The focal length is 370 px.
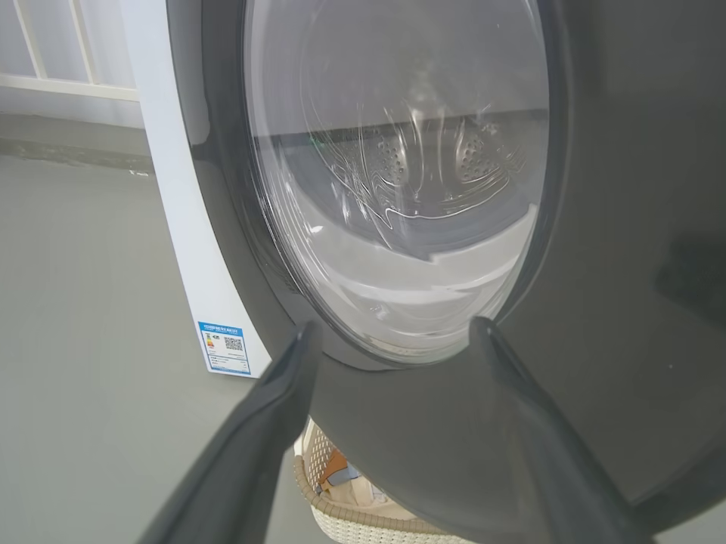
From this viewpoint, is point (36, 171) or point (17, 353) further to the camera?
point (36, 171)

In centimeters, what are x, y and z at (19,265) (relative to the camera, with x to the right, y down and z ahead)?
(-72.3, -1.4, 84.4)

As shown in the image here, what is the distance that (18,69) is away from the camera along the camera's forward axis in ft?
3.82

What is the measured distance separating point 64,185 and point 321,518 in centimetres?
122.6

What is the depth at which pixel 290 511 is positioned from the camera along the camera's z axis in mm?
486

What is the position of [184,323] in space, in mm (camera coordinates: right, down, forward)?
(-328, 95, 734)

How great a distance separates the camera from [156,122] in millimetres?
403

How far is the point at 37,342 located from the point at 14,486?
0.873ft

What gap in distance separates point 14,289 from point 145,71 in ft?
2.18

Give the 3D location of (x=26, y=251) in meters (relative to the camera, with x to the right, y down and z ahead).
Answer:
(-0.742, -0.045, 0.885)

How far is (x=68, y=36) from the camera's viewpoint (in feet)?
3.64

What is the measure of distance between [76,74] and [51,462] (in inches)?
45.94

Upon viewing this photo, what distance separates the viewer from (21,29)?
1089 millimetres

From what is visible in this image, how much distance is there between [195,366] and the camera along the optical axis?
66.1 centimetres

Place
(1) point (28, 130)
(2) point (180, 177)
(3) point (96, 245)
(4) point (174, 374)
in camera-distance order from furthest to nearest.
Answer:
(1) point (28, 130) > (3) point (96, 245) > (4) point (174, 374) > (2) point (180, 177)

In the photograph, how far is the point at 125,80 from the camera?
1.17m

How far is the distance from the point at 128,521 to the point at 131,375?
9.14 inches

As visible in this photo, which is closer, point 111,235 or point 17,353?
point 17,353

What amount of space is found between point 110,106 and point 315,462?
1414mm

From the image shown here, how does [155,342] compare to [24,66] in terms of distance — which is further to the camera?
[24,66]

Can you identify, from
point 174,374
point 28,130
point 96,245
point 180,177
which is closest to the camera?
point 180,177

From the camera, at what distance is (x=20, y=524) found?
457mm

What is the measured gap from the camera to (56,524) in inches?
18.11
